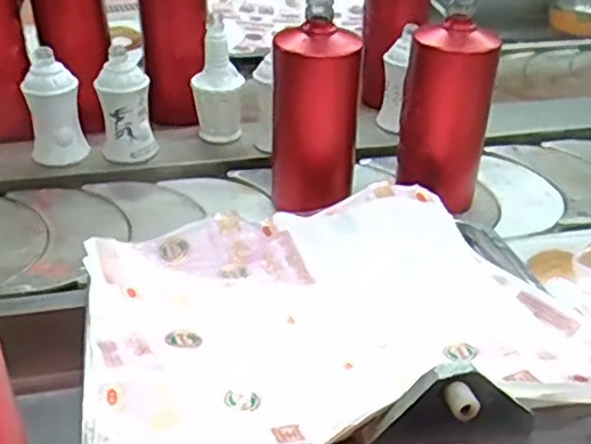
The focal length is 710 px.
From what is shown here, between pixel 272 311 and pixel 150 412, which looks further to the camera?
pixel 272 311

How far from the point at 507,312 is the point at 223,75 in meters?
0.427

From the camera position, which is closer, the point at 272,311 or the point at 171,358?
the point at 171,358

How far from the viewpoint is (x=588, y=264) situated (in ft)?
2.153

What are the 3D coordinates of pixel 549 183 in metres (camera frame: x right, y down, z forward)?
(0.283, -0.043, 0.789)

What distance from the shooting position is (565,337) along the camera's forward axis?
0.500 metres

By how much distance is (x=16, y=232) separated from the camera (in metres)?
0.691

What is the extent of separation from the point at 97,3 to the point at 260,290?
453 mm

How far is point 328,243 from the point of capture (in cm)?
62.3

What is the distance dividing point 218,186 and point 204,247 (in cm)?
17.8

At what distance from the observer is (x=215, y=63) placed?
80.2cm

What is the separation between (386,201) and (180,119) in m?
0.363

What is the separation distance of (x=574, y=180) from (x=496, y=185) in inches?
3.70

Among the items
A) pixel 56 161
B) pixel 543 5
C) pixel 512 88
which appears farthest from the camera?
pixel 543 5

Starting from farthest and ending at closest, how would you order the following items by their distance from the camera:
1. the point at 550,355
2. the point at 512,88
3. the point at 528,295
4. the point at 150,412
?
1. the point at 512,88
2. the point at 528,295
3. the point at 550,355
4. the point at 150,412

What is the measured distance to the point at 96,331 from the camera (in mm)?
500

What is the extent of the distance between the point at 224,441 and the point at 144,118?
448 millimetres

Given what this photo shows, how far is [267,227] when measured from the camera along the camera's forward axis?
0.625 metres

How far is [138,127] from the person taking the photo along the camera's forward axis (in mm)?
776

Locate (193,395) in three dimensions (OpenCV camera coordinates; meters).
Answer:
(-0.066, 0.113, 0.461)

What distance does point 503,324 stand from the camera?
0.536 m

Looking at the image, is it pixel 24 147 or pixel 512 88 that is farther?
pixel 512 88

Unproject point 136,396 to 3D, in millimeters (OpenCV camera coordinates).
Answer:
(-100, 110, 447)
